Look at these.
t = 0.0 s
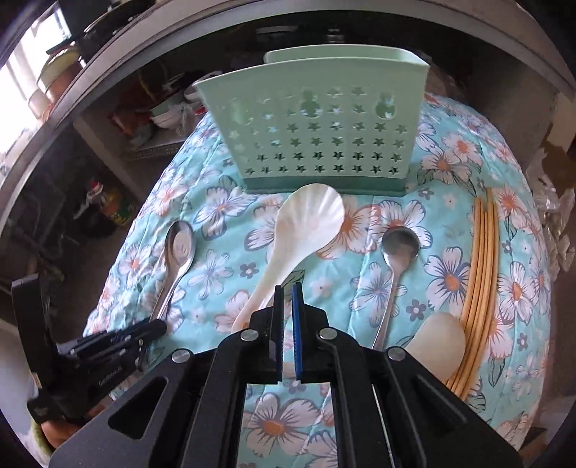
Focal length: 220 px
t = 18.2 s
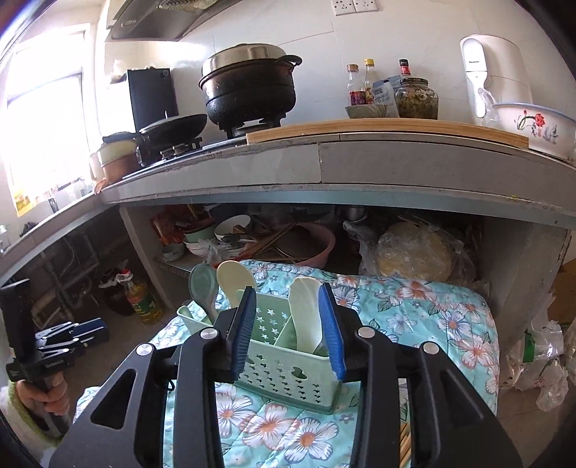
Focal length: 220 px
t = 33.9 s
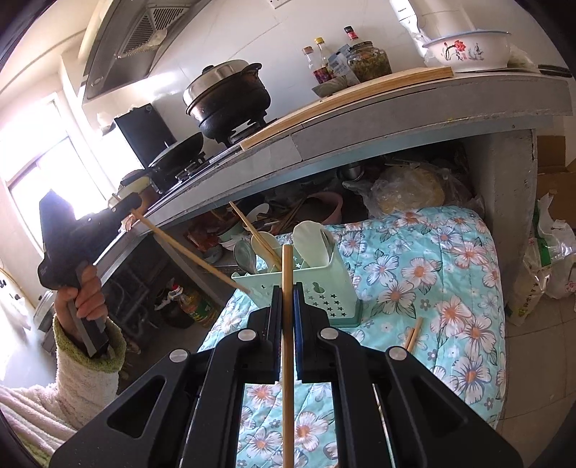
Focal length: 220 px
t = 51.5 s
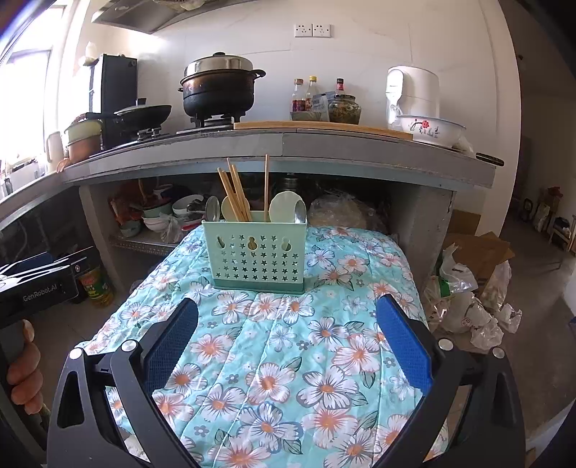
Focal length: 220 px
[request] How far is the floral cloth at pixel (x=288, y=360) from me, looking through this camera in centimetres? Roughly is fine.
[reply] 29
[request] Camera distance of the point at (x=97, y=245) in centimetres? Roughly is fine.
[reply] 88
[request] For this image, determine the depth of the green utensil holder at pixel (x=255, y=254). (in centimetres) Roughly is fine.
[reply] 39
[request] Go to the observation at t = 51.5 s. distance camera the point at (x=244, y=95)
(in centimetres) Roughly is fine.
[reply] 66
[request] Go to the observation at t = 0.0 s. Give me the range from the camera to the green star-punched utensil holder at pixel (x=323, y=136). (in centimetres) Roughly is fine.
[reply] 18
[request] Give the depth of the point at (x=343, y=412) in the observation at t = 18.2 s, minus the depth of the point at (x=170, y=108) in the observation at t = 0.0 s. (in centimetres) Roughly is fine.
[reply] -37
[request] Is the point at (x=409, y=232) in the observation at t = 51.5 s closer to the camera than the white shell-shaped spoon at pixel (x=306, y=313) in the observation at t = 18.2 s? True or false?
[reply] false
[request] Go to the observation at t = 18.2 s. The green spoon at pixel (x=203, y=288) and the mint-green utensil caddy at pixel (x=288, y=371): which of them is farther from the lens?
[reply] green spoon
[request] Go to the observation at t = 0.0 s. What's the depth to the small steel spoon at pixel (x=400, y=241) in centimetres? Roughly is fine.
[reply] 18
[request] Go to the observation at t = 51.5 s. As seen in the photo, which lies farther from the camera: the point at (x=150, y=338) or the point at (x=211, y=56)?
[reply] point at (x=211, y=56)
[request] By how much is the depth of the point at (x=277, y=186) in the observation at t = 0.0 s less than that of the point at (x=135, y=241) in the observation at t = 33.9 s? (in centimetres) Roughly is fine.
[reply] 87
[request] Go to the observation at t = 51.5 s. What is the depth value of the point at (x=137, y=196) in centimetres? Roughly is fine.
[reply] 105
